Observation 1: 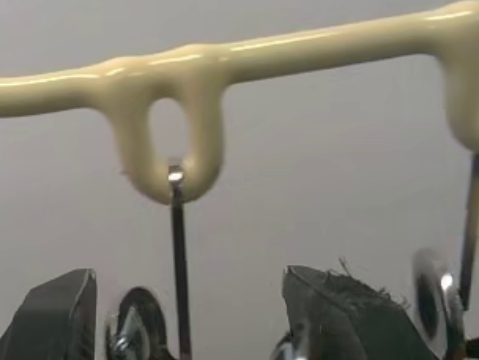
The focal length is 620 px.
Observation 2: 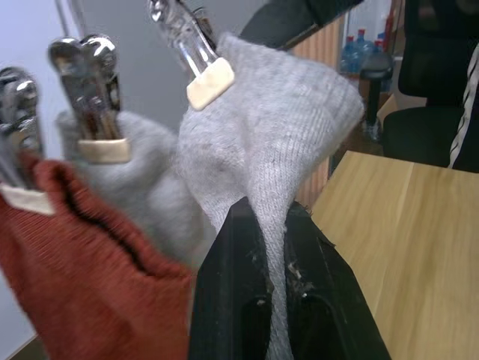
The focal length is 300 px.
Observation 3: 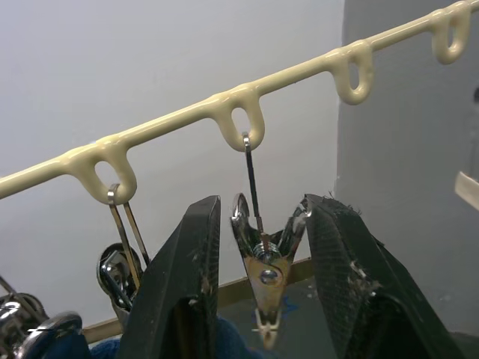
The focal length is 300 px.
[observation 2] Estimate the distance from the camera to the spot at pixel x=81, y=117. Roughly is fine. About 0.12 meters.
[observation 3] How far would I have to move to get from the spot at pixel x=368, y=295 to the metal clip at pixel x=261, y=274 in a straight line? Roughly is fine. About 0.05 meters, straight-line.
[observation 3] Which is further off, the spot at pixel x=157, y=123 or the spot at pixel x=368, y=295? I think the spot at pixel x=157, y=123.
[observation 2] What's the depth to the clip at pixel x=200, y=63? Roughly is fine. 0.11 meters or so.
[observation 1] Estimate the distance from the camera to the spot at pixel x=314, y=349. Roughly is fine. Estimated at 0.09 meters.
